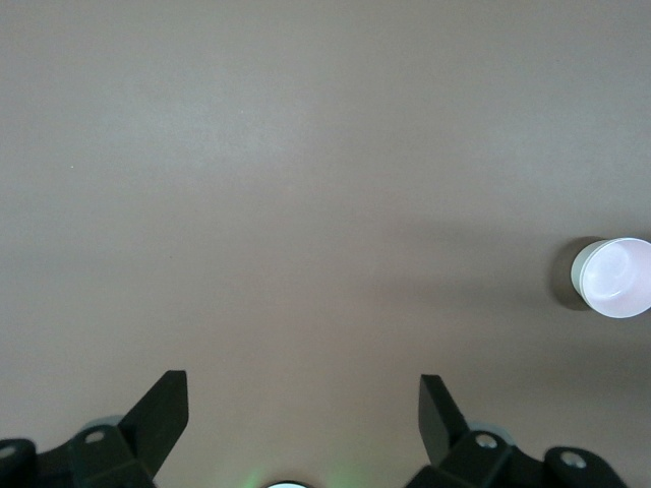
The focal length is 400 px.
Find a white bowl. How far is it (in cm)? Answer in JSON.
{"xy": [611, 269], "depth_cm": 58.6}
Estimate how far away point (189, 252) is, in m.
0.632
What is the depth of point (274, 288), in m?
0.637
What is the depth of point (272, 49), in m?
0.575
